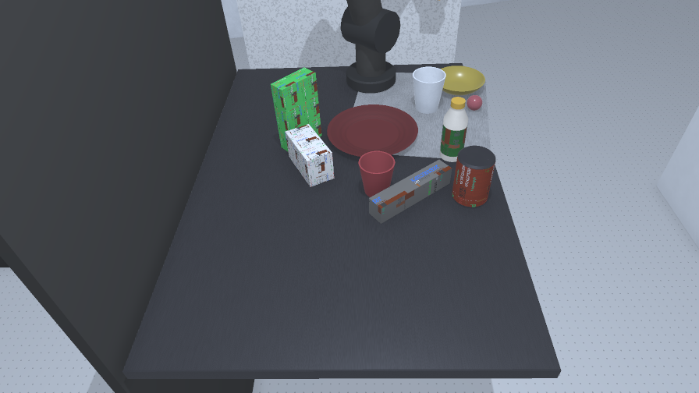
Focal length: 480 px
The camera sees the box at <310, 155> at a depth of 1.02 m.
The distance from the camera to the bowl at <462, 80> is 1.35 m.
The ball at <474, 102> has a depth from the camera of 1.22 m.
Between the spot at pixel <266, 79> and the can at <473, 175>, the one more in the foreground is the can at <473, 175>.
